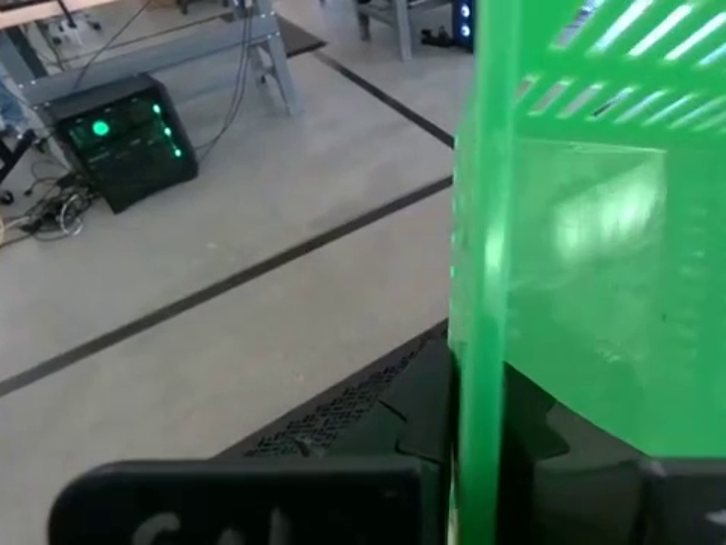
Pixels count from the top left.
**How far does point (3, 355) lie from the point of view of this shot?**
Roughly 192.8 cm from the viewpoint.

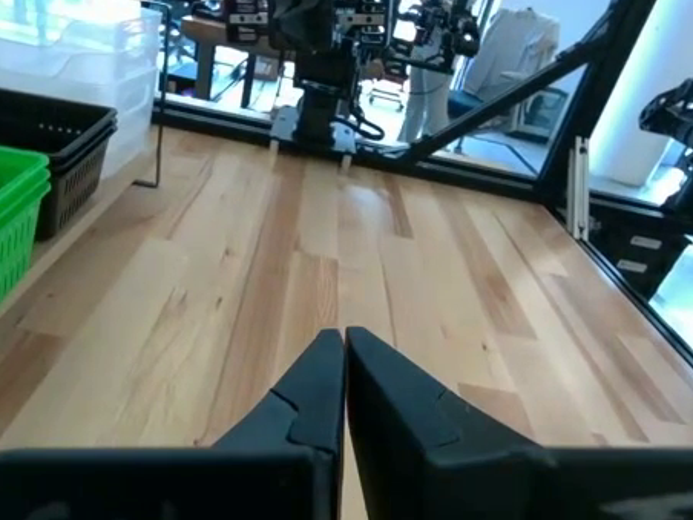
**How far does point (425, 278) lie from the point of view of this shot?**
Roughly 49.7 cm from the viewpoint.

